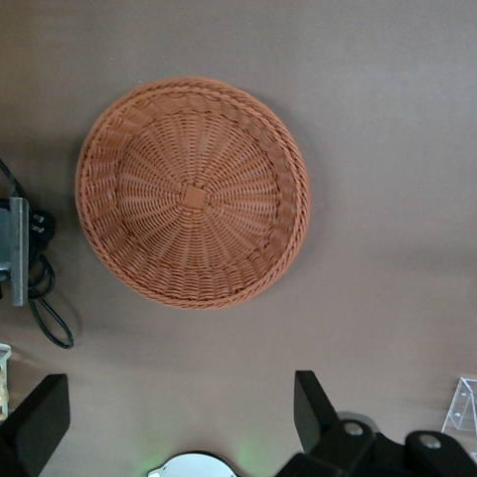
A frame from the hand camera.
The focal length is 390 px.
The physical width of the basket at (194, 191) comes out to 28.9 centimeters.
